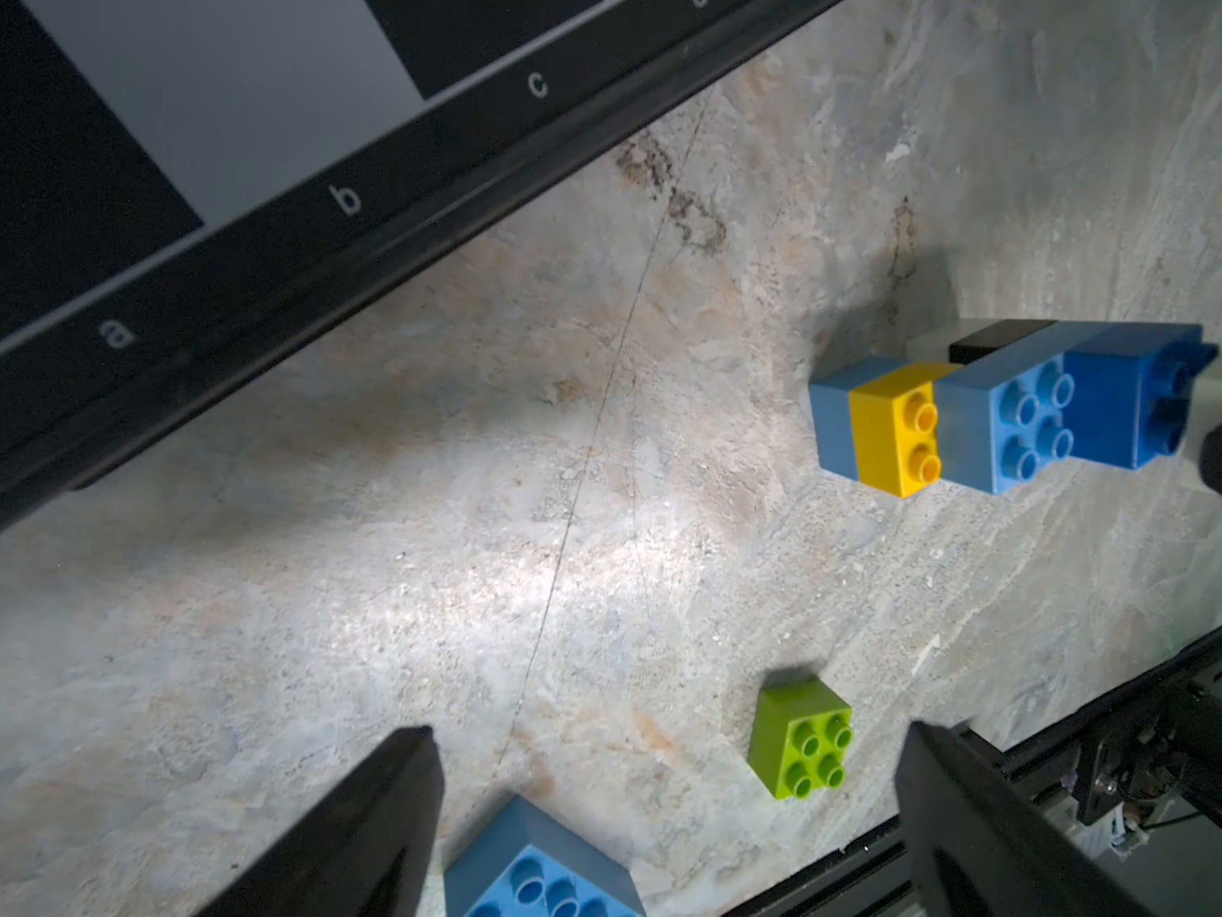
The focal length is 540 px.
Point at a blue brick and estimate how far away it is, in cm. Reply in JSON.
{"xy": [828, 391], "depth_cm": 18.5}
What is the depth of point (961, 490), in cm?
24.2
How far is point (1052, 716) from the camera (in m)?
0.321
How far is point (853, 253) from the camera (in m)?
0.189
